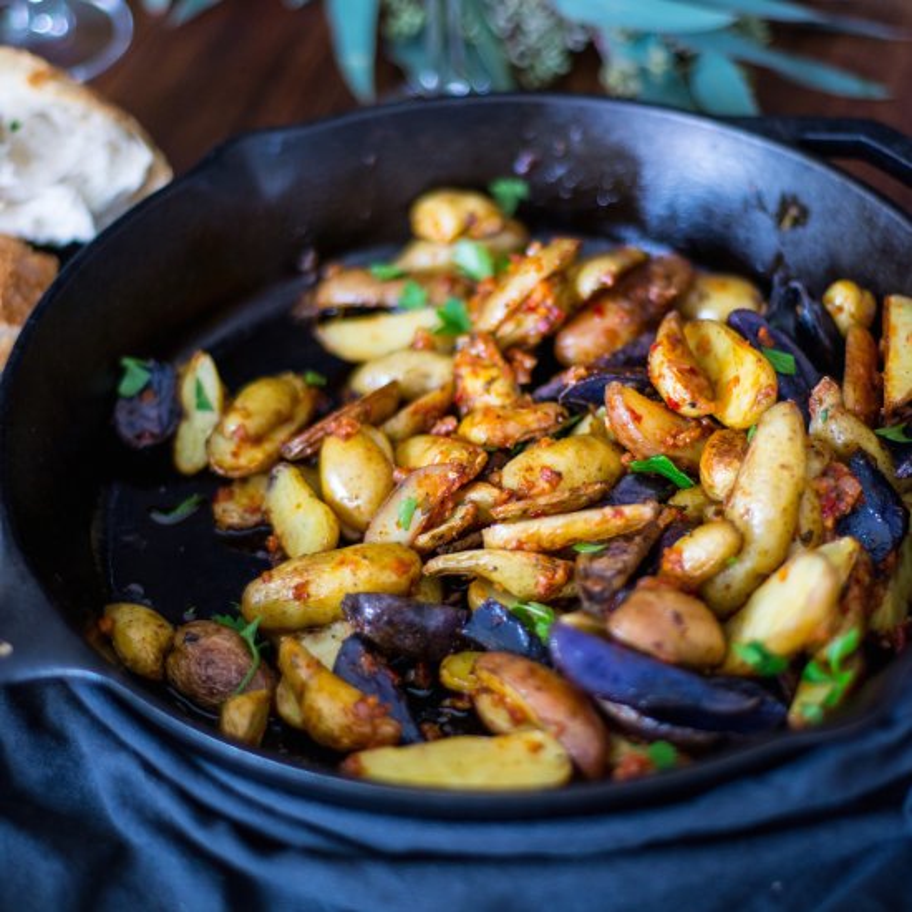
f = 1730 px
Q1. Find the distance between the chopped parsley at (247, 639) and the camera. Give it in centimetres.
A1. 55.1

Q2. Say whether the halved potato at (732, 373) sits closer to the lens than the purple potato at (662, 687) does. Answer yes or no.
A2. no

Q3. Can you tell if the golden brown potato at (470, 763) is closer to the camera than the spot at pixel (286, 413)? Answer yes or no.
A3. yes

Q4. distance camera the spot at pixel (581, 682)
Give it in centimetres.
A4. 49.3

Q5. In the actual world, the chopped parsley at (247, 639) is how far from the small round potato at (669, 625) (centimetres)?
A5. 14.0

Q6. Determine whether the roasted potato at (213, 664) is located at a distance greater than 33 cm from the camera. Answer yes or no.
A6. yes

